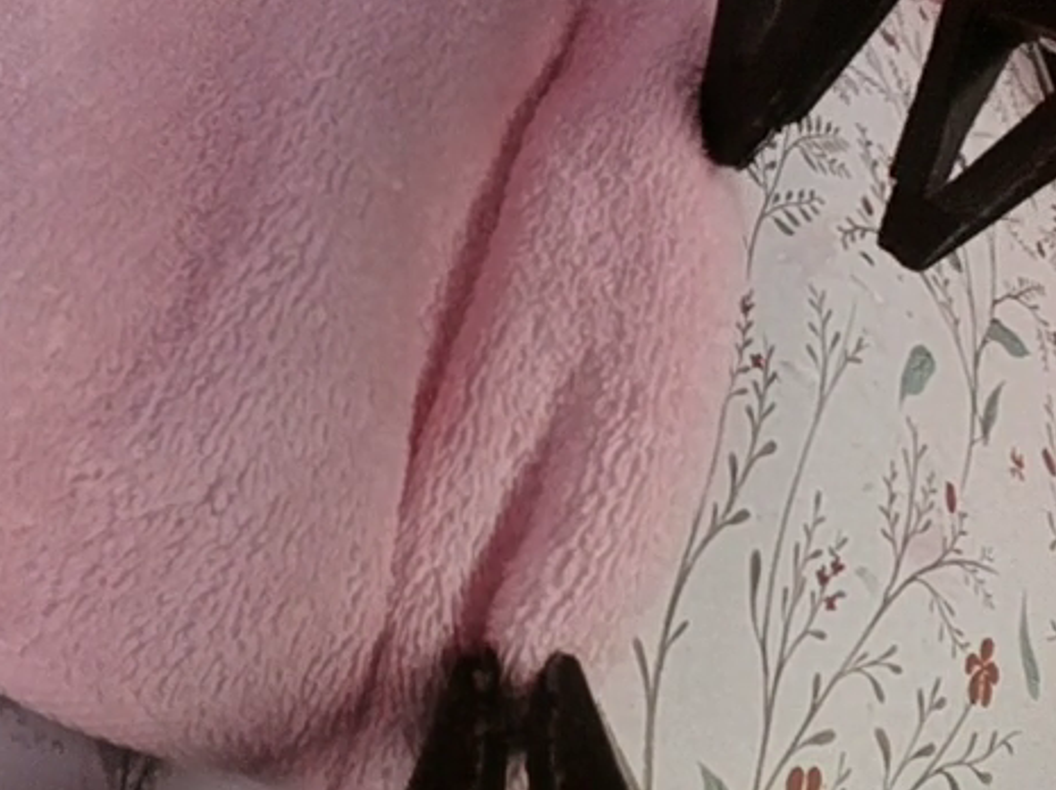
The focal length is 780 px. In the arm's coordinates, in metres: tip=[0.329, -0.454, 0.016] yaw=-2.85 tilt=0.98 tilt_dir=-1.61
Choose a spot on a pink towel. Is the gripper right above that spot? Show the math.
Pink towel: pixel (271, 271)
Going straight down, the gripper lands at: (468, 681)
Offset right in the image ≈ -0.038 m
Offset up in the image ≈ 0.051 m
Image right, in the arm's axes = (cos(yaw), sin(yaw)) = (cos(-2.85), sin(-2.85)) = (-0.958, -0.287)
Image up, in the arm's axes = (-sin(yaw), cos(yaw)) = (0.287, -0.958)
Move = offset right × image right + offset up × image up = -0.038 × (-0.958, -0.287) + 0.051 × (0.287, -0.958) = (0.051, -0.038) m
New position = tip + move = (0.329, -0.454) + (0.051, -0.038) = (0.380, -0.492) m
Length of the move = √(0.051² + (-0.038)²) = 0.064 m
Lined up (within 0.02 m)? 0.064 ≥ 0.02, so no
